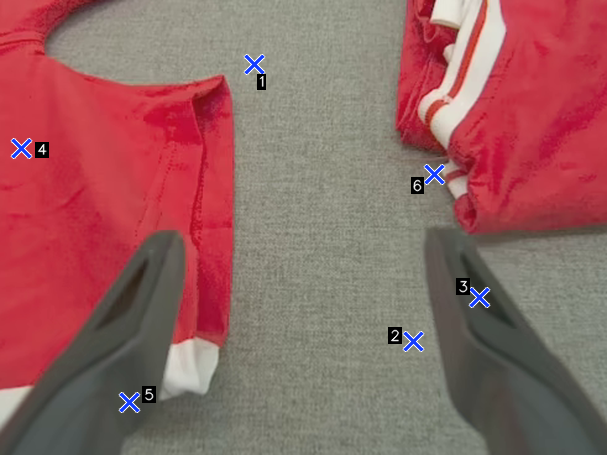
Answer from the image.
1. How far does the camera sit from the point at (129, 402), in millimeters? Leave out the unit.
81
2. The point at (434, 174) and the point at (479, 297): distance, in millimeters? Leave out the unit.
136
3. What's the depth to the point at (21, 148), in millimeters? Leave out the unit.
233
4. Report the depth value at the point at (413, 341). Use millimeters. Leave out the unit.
185
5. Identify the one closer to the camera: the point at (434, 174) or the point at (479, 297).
point at (479, 297)
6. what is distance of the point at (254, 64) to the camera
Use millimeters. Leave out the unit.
269
